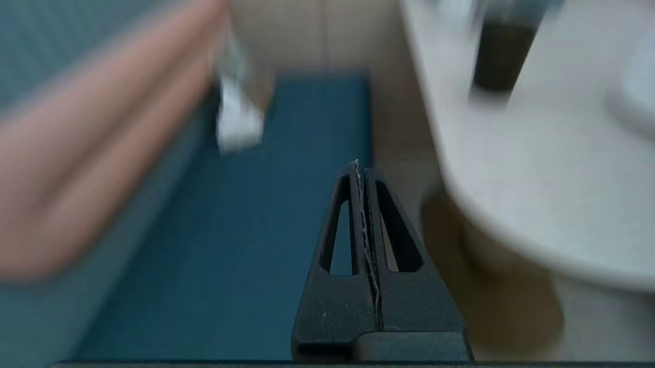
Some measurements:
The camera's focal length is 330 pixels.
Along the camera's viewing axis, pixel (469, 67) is 22 in out.
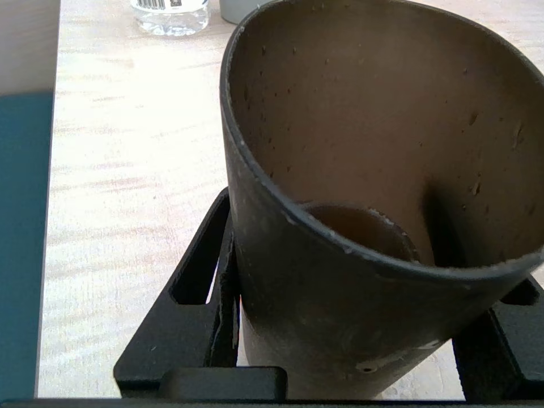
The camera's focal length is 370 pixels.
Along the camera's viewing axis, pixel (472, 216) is 4 in out.
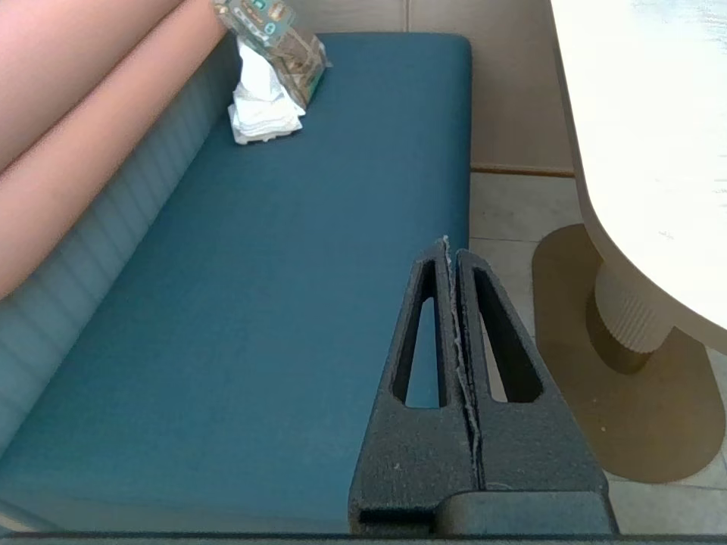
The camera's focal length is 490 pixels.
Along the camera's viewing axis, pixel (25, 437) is 23 in out.
